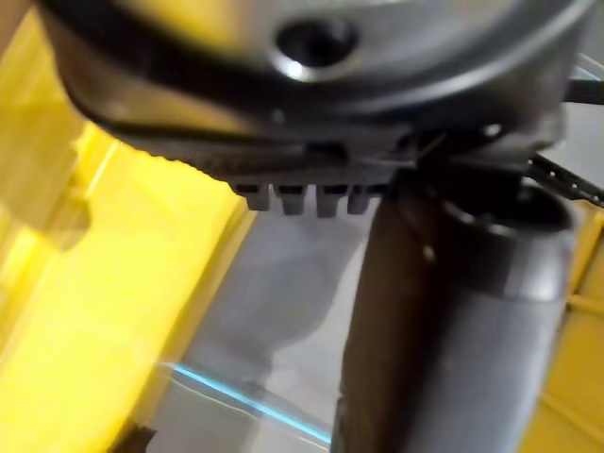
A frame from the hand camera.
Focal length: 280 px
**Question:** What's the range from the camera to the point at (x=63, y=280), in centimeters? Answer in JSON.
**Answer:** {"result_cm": 15.2}

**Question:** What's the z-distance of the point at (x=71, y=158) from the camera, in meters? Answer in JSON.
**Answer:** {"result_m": 0.121}

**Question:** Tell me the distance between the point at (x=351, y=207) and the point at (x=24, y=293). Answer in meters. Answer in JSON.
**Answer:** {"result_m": 0.157}

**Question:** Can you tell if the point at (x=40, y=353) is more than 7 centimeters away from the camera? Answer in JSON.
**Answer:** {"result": true}

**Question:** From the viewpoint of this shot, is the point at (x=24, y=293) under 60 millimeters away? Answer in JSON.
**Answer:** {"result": false}

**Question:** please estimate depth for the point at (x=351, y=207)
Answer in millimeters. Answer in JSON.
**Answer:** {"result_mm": 107}

